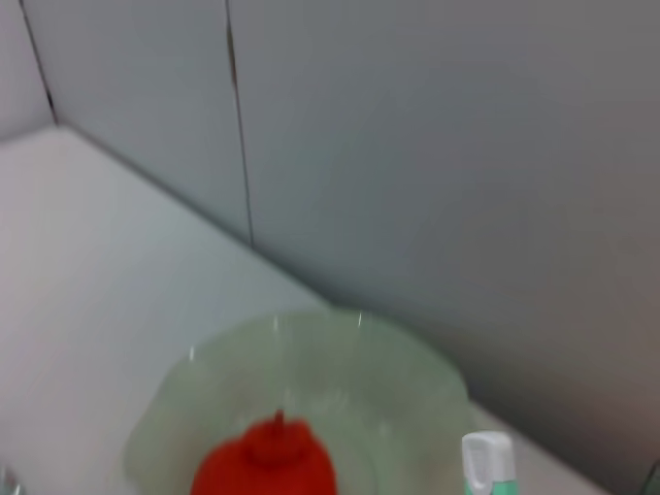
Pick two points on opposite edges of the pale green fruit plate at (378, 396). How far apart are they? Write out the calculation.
Real span ~ 20.7 cm
Edge pixels: (152, 402), (467, 402)
Span in the image = 467 - 152 = 315 px
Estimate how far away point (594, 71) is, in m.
0.33
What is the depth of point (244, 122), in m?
0.56
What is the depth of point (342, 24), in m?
0.42
